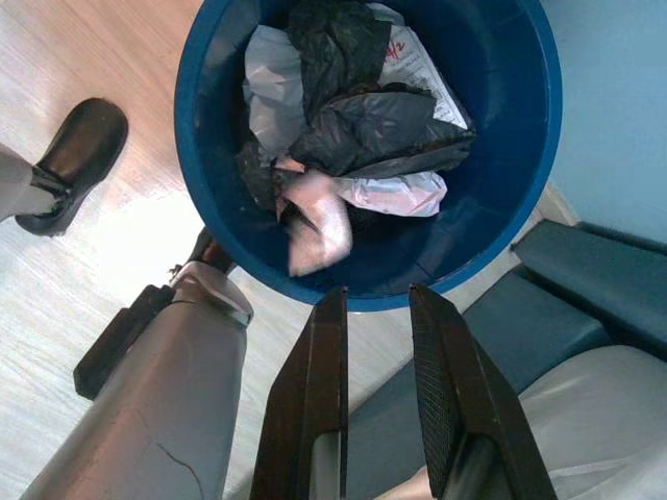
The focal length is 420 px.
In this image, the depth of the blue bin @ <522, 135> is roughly 364 mm.
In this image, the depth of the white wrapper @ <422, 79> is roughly 394 mm.
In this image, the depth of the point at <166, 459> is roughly 153 mm.
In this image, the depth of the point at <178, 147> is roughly 285 mm.
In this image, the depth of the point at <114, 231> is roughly 571 mm.
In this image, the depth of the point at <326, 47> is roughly 353 mm.
